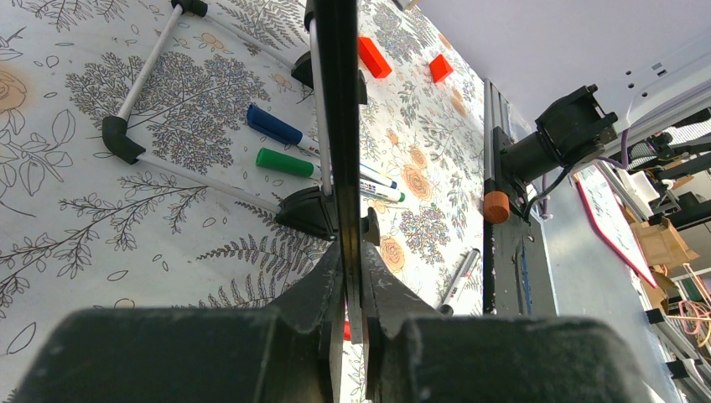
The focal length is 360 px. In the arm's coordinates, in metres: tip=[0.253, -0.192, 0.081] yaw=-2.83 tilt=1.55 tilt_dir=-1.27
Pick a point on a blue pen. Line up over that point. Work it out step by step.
Blue pen: pixel (272, 126)
Spot straight below the gripper: (267, 307)
Offset right in the picture ≈ -0.023 m
Offset up in the picture ≈ 0.123 m
Picture right, in the arm's axes = (cos(yaw), sin(yaw)) = (cos(-2.83), sin(-2.83)) = (-0.952, -0.307)
Picture up, in the arm's axes = (-sin(yaw), cos(yaw)) = (0.307, -0.952)
Move = offset right · picture right + offset up · picture up = -0.023 · (-0.952, -0.307) + 0.123 · (0.307, -0.952) = (0.060, -0.110) m
Goal = tip + move = (0.253, -0.192) + (0.060, -0.110) = (0.313, -0.302) m
Distance to move = √(0.060² + (-0.110)²) = 0.125 m
Already lined up (within 0.02 m)? 0.125 ≥ 0.02, so no
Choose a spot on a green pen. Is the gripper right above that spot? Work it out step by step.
Green pen: pixel (286, 162)
Spot straight below the gripper: (267, 307)
Offset right in the picture ≈ -0.009 m, ignoring height (the point only appears right of the landing spot because of the viewpoint)
Offset up in the picture ≈ 0.097 m
Picture right, in the arm's axes = (cos(yaw), sin(yaw)) = (cos(-2.83), sin(-2.83)) = (-0.952, -0.307)
Picture up, in the arm's axes = (-sin(yaw), cos(yaw)) = (0.307, -0.952)
Move = offset right · picture right + offset up · picture up = -0.009 · (-0.952, -0.307) + 0.097 · (0.307, -0.952) = (0.038, -0.090) m
Goal = tip + move = (0.253, -0.192) + (0.038, -0.090) = (0.291, -0.282) m
Distance to move = √(0.038² + (-0.090)²) = 0.098 m
Lined up (within 0.02 m)? 0.098 ≥ 0.02, so no
